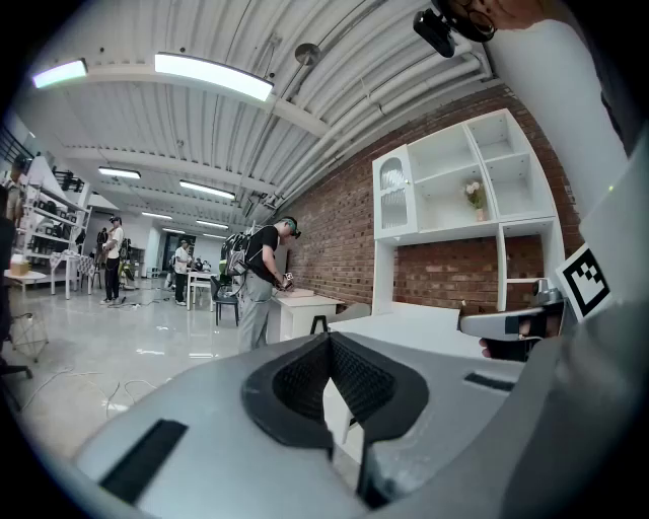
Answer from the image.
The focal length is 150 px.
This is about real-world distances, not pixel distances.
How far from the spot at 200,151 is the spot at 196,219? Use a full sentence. The spot at 196,219 and the spot at 200,151 are 2.62 m apart.
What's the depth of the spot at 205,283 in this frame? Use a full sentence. The picture puts the spot at 205,283 at a depth of 2.84 m.
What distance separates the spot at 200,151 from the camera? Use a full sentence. The range from the camera to the spot at 200,151 is 1.92 m.
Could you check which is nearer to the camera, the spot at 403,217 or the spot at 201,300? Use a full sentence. For the spot at 403,217 versus the spot at 201,300, closer to the camera is the spot at 403,217.
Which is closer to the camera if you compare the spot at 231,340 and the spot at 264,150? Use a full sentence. From the camera's viewpoint, the closer of the spot at 231,340 and the spot at 264,150 is the spot at 231,340.
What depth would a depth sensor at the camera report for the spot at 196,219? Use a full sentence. Relative to the camera, the spot at 196,219 sits at a depth of 3.77 m.
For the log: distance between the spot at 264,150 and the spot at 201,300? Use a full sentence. The direct distance between the spot at 264,150 and the spot at 201,300 works out to 3.91 m.
